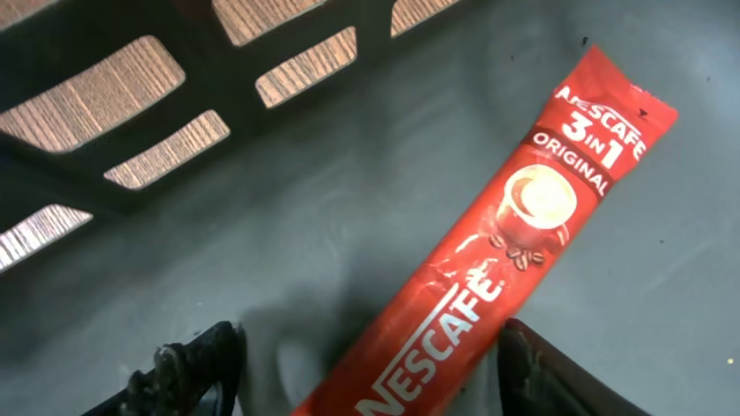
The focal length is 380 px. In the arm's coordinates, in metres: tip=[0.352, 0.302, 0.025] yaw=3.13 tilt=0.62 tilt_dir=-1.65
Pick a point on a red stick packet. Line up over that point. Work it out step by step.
Red stick packet: at (401, 371)
Where the gripper would land: (367, 341)
Error right in the picture ≈ 0.008 m
Error up in the picture ≈ -0.006 m
Picture right, in the arm's axes = (cos(yaw), sin(yaw)) = (cos(3.13), sin(3.13)) = (-1.000, 0.012)
Picture up, in the arm's axes = (-sin(yaw), cos(yaw)) = (-0.012, -1.000)
Move = error right × picture right + error up × picture up = 0.008 × (-1.000, 0.012) + (-0.006) × (-0.012, -1.000) = (-0.008, 0.006) m
New position = tip + move = (0.352, 0.302) + (-0.008, 0.006) = (0.344, 0.308) m
Distance to move = √((-0.008)² + 0.006²) = 0.010 m
Lined up before moving (within 0.02 m)? 0.010 < 0.02, so yes
